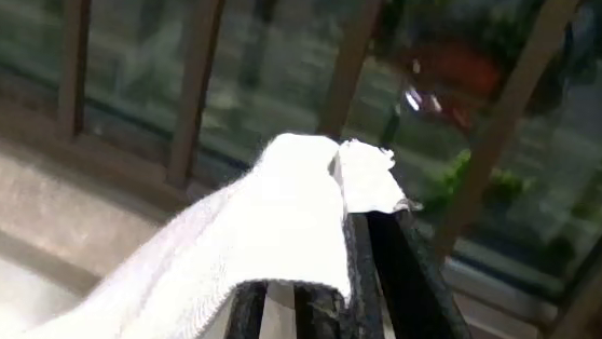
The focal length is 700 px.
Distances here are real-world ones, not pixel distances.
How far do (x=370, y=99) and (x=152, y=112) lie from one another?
22.9 cm

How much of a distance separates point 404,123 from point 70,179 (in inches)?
13.72

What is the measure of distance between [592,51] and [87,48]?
1.450 ft

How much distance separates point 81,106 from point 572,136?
45.8cm

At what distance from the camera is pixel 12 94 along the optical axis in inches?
29.13

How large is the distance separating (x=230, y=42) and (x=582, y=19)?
291 mm

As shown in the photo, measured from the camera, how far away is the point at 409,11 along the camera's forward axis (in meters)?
0.567

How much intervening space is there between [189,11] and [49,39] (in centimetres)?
17.1

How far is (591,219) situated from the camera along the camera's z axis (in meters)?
0.613

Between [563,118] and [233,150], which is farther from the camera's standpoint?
[233,150]

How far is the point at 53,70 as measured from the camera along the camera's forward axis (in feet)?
2.354

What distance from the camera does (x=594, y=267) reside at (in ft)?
1.969

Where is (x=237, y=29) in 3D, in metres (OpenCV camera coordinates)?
(-0.057, -0.125, 0.627)

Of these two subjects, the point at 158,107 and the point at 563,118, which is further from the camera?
the point at 158,107

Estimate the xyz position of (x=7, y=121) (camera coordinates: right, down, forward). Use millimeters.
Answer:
(-308, -51, 721)

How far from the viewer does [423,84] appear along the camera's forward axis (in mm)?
594

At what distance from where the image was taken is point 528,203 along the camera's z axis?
0.627m

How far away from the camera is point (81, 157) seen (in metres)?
0.706

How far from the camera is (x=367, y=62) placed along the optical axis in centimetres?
59.9

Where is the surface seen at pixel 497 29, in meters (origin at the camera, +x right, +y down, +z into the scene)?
(0.151, -0.108, 0.551)
